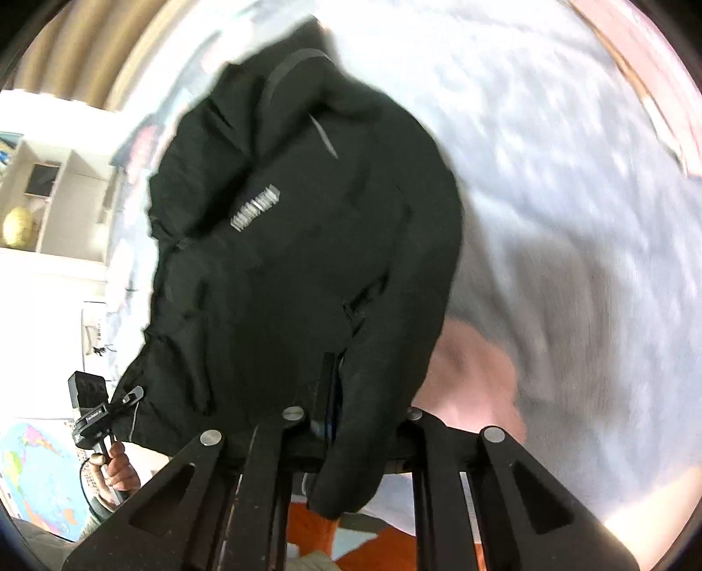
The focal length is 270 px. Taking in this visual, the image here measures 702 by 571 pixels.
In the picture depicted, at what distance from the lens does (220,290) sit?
30.9 cm

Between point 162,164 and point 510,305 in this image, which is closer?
point 510,305

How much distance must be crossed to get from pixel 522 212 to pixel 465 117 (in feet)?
0.35

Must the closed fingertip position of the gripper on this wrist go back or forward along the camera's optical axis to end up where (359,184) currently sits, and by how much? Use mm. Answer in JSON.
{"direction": "forward", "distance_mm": 76}

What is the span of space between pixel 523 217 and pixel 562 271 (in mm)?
53

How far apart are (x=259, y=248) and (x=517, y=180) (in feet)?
0.83

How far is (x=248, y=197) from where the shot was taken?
281 mm

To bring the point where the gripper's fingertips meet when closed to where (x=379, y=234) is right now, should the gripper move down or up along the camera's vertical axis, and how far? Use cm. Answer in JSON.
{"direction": "up", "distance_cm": 7.8}

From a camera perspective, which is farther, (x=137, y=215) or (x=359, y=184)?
(x=137, y=215)

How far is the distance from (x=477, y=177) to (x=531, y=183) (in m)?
0.05

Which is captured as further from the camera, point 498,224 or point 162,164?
point 162,164

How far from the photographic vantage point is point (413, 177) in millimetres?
182

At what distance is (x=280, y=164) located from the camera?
0.26m

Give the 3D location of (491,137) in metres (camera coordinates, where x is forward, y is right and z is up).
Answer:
(0.188, 0.126, 0.136)

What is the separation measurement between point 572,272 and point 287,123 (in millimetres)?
300

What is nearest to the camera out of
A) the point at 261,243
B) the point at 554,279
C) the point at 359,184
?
the point at 554,279

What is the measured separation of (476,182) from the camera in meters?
0.20

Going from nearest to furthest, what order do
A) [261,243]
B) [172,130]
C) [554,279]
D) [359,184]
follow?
[554,279]
[359,184]
[261,243]
[172,130]

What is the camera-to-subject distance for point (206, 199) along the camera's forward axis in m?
0.28

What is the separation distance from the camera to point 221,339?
0.979 feet

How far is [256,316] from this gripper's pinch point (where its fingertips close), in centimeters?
17.4

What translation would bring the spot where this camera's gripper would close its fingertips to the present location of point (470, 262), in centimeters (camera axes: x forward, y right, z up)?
(6.6, 9.2, 5.8)

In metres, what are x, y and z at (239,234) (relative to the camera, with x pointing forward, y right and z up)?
(0.289, -0.127, 0.064)

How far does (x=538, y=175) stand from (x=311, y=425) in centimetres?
23.4

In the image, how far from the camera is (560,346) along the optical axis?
0.15 meters

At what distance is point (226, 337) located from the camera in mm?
294

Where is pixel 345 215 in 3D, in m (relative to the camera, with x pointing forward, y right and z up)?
(0.213, -0.004, 0.060)
